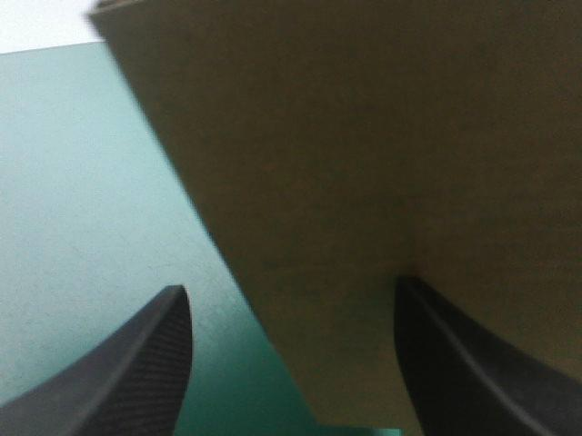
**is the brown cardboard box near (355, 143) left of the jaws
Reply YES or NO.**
NO

